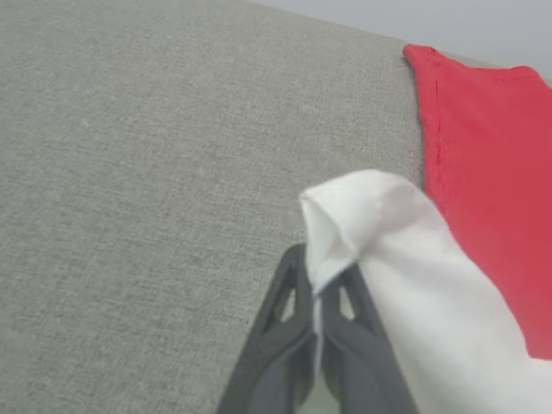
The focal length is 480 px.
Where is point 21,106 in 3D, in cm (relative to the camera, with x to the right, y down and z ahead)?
(-13.4, -5.3, 27.2)

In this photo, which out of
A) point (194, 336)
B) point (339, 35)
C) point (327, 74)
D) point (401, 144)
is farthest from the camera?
point (339, 35)

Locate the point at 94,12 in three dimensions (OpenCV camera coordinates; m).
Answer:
(-0.133, -0.144, 0.376)

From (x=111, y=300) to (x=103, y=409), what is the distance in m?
0.042

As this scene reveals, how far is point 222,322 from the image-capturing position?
19.0cm

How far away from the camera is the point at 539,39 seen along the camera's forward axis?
0.558 metres

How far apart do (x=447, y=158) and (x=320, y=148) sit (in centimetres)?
7.8

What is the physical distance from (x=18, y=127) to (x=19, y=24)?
0.129 meters

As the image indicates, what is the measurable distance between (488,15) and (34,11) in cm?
47.7

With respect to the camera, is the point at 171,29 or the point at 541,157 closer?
the point at 541,157

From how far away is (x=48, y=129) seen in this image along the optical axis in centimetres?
25.9

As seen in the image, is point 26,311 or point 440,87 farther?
point 440,87

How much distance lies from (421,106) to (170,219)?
0.627 ft

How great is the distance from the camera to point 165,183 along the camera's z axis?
0.237m

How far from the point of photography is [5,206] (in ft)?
0.722

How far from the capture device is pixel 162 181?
23.8 cm

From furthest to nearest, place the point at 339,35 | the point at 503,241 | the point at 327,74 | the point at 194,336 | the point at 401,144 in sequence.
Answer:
the point at 339,35
the point at 327,74
the point at 401,144
the point at 503,241
the point at 194,336

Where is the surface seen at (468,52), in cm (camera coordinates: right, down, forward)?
(24.2, -19.6, 58.6)

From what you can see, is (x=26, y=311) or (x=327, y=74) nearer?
(x=26, y=311)

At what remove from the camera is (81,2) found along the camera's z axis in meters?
0.389

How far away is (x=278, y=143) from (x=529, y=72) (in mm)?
272

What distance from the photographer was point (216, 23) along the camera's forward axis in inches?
15.18

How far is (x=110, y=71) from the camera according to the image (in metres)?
0.308
